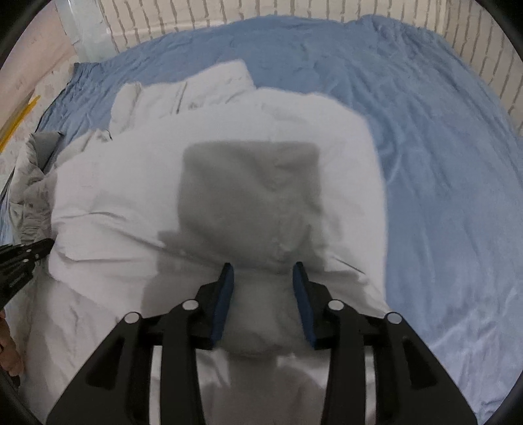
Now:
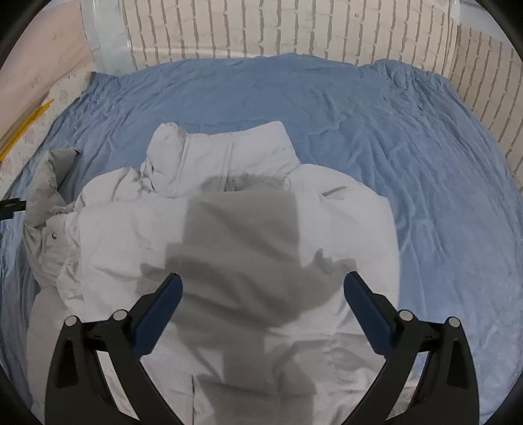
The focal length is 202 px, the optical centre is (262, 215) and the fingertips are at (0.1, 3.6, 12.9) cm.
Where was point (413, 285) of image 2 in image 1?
[411, 220]
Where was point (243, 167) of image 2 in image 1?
[192, 99]
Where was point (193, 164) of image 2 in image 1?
[144, 108]
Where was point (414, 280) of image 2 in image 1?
[411, 215]
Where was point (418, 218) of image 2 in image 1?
[410, 146]
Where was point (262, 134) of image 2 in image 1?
[218, 70]
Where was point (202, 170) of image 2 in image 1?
[153, 111]
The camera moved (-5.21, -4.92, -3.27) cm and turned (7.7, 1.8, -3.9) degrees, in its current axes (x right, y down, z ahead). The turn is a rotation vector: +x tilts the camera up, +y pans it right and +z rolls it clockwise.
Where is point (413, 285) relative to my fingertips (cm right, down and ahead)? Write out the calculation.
Match in image 1: (411, 220)
Lens distortion: too large to triangulate
Estimated depth ≈ 18.1 cm
Right of the camera ≈ 18.2 cm
Down from the camera ≈ 8.4 cm
Offset = (right, down, depth) - fingertips = (18.2, 8.4, 18.1) - (0.1, 3.6, 12.9) = (18.1, 4.8, 5.2) cm
Between the fingers? no
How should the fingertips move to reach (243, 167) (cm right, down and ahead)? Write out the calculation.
Match in image 1: (192, 99)
Lens distortion: too large to triangulate
Estimated depth ≈ 23.2 cm
Right of the camera ≈ -2.3 cm
Down from the camera ≈ -5.7 cm
Offset = (right, down, depth) - fingertips = (-2.3, -5.7, 23.2) - (0.1, 3.6, 12.9) = (-2.4, -9.3, 10.3) cm
Between the fingers? no
